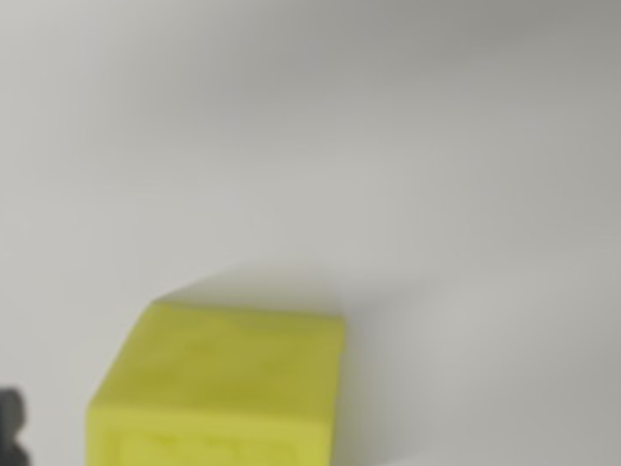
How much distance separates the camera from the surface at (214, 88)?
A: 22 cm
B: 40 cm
A

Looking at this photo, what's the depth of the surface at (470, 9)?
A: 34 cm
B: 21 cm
B

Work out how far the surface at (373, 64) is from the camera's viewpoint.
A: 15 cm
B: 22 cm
B

